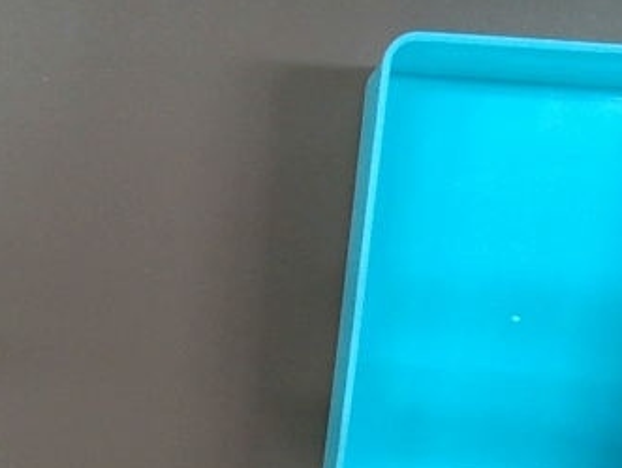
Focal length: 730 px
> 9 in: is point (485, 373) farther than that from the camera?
Yes.
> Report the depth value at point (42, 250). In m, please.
Point (42, 250) sits 0.450 m from the camera.
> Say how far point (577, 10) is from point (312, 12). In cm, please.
The vector from point (577, 10) to point (312, 12) has a length of 15.2 cm.
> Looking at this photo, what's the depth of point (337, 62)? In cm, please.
Measured from the camera, point (337, 62) is 45.0 cm away.
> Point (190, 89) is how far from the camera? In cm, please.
Point (190, 89) is at a depth of 44.3 cm.
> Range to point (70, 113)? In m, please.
Along the camera's viewing axis, point (70, 113) is 0.438 m out.
